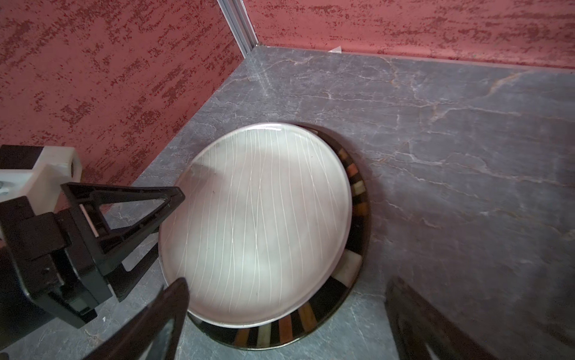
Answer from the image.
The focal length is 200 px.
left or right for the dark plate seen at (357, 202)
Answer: right
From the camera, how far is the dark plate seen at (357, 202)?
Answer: 190 millimetres
